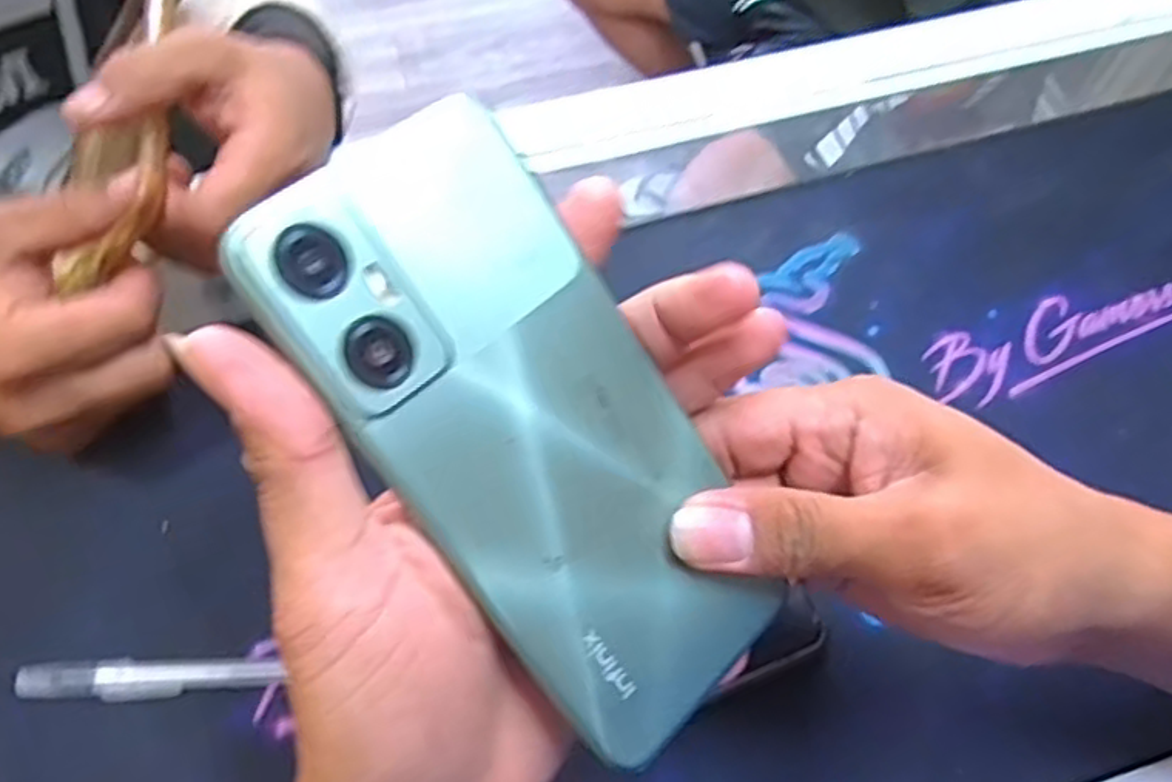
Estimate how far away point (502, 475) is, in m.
0.220
